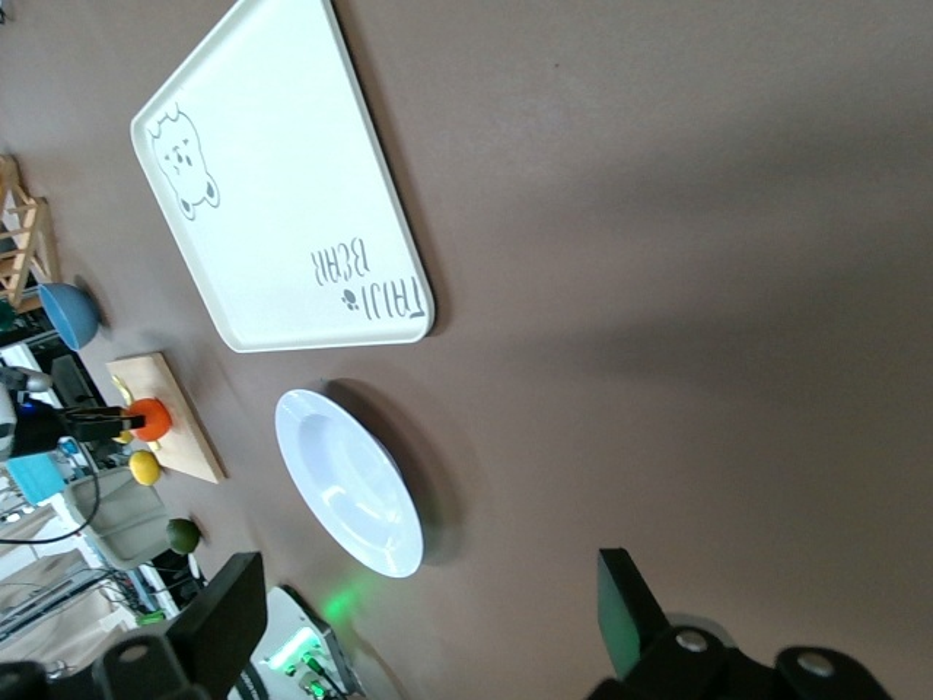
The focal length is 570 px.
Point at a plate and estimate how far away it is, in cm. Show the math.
Pixel: (350, 481)
Endpoints: (282, 395), (417, 569)
Size in pixels = √((417 − 282)² + (569 − 395)²) = 220 px
Real size ≈ 21.8 cm
Depth = focal length × real size ÷ size in pixels = 570 × 21.8 ÷ 220 = 56.5 cm
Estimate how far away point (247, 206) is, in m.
0.524
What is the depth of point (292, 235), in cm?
49.5
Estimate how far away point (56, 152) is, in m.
0.827
